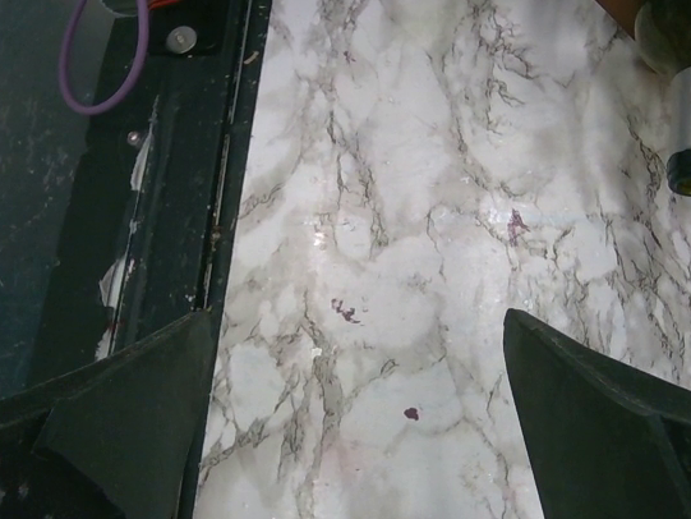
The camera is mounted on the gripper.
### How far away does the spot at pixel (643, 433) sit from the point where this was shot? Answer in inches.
2.7 inches

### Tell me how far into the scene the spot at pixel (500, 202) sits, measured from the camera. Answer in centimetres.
35.7 centimetres

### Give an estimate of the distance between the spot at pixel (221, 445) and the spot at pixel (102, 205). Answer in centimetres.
22.0 centimetres

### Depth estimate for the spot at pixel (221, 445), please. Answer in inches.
13.4 inches

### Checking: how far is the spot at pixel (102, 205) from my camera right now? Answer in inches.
16.5 inches

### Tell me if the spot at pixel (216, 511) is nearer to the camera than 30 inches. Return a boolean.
True

